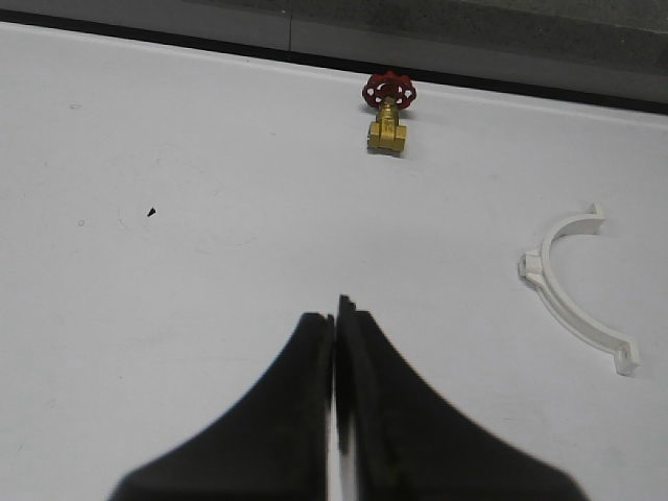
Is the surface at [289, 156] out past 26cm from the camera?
Yes.
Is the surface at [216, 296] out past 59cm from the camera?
No.
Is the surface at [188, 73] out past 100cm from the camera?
No.
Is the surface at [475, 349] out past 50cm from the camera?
No.
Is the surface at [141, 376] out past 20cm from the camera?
Yes.
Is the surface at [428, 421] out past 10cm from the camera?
No.
